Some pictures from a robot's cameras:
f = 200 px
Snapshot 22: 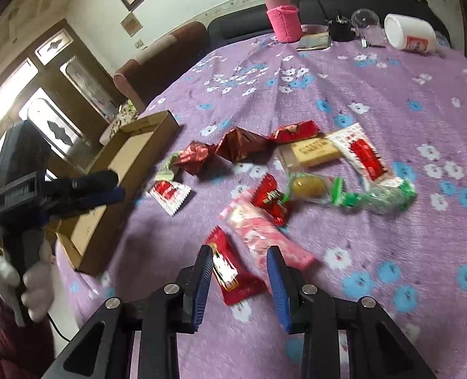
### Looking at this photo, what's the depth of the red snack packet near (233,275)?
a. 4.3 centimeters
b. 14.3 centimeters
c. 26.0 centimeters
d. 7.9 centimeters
b

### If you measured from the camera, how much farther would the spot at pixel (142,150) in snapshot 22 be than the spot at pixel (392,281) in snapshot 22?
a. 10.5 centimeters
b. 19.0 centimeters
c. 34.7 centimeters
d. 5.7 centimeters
b

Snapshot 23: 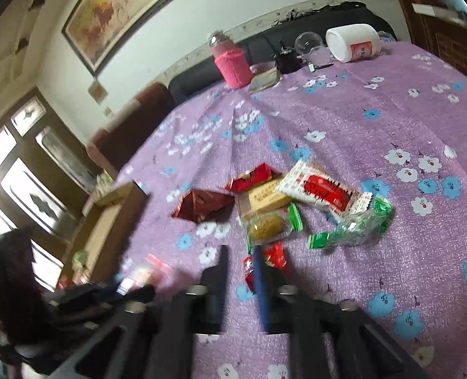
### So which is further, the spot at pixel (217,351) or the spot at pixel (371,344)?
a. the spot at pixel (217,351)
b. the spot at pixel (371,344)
a

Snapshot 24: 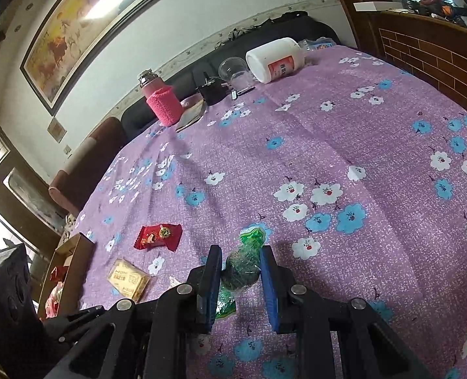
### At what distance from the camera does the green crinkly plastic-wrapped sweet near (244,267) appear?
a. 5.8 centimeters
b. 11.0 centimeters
b

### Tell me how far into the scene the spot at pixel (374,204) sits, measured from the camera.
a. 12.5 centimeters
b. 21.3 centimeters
a

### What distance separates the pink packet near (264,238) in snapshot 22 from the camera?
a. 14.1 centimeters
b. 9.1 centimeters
a

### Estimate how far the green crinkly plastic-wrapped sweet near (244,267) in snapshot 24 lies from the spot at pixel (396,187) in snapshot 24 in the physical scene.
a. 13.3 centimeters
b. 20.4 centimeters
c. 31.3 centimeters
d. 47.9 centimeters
a

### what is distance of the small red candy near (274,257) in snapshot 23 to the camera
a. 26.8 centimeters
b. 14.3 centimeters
b

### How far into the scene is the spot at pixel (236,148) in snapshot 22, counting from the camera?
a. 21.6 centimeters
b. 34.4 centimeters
a

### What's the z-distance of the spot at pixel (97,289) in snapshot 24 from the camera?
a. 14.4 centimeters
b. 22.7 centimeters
b

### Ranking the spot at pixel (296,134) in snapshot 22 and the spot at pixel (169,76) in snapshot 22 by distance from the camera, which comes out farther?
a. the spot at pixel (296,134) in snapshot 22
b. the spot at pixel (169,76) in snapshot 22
b

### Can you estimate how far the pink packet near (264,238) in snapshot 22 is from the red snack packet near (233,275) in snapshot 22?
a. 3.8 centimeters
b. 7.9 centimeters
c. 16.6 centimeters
a

